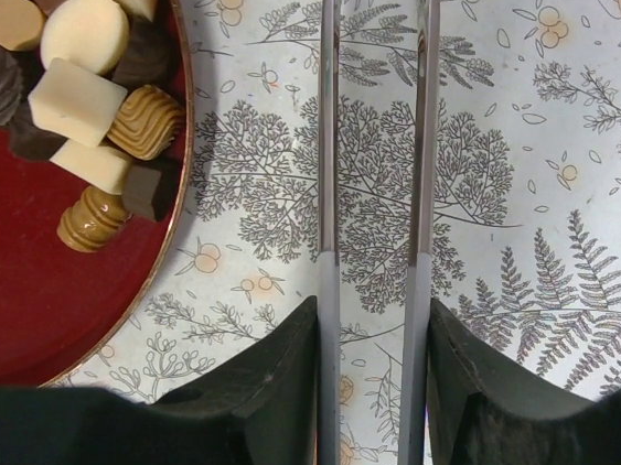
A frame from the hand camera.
**Question:** Which sits in front relative to the camera, the chocolate seen at (146, 63) or the red plate?
**Answer:** the chocolate

**Question:** How far does the red plate seen at (15, 302) sit from the chocolate seen at (146, 63)? Give it in cm. Roughly is fine. Write numbers in words.
**Answer:** fourteen centimetres

